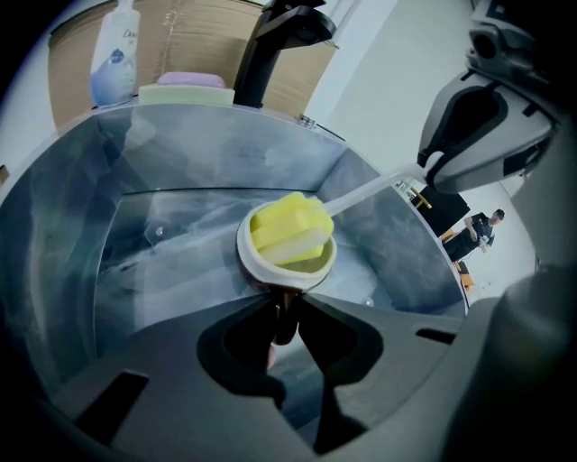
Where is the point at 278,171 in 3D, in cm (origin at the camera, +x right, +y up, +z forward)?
(-1.8, 10.6, 24.2)

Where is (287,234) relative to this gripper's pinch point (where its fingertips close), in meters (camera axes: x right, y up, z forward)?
(-0.009, 0.049, 0.004)

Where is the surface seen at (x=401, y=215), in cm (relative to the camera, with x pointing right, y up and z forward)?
(18.2, 2.2, 18.0)

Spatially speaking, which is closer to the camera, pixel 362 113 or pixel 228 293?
pixel 228 293

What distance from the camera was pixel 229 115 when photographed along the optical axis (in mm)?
133

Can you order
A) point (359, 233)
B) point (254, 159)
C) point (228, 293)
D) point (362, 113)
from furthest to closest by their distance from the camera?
point (362, 113) → point (359, 233) → point (254, 159) → point (228, 293)

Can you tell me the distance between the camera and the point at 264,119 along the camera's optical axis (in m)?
0.154

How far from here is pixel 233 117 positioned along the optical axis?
0.137 m

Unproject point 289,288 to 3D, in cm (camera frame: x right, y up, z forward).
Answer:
(0.2, -4.9, 10.7)

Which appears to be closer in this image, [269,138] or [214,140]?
[214,140]

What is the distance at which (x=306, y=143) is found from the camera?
21.0cm

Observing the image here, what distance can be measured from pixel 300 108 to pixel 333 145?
144 mm

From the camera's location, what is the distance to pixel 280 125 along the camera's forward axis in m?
0.169

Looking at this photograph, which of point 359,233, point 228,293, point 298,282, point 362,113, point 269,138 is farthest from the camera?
point 362,113

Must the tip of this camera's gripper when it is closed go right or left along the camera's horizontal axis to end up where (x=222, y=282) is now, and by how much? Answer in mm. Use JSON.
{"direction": "left", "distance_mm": 80}

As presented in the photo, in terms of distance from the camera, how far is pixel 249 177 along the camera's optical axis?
227mm

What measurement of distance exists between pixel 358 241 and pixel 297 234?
7.69 inches

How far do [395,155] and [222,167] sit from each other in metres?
1.190

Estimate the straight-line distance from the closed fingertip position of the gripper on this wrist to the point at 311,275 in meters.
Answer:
0.018

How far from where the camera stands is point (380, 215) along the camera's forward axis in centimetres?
21.2

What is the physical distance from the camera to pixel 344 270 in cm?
20.7

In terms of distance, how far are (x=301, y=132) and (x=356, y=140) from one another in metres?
0.717

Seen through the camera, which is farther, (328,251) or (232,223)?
(232,223)

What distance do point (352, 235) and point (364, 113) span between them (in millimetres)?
724

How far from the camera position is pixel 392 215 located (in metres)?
0.193

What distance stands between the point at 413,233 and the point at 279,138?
25.3cm

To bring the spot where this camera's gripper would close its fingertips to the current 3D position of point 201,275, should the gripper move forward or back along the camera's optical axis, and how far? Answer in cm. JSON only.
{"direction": "forward", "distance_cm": 2.1}
